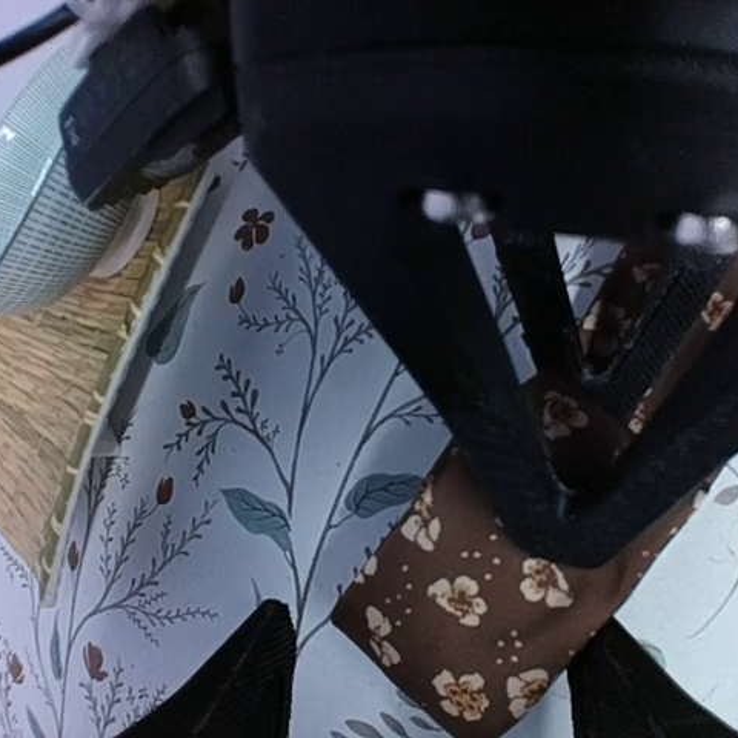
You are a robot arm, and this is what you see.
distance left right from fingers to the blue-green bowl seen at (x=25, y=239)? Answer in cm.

left 11.2 centimeters

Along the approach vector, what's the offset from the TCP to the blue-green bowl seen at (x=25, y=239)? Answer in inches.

2.1 inches

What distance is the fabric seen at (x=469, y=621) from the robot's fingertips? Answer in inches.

0.6 inches

